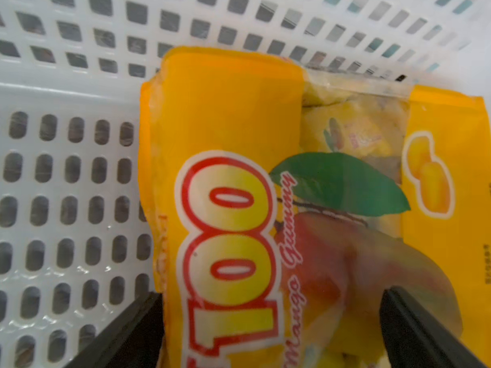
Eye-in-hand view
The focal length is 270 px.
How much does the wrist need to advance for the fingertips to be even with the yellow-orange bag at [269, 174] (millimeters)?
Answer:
19 mm.
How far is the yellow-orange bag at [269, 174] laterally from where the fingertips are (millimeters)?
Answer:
Left 2 mm.
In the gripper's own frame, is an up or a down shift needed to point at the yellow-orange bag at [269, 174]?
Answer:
Up.
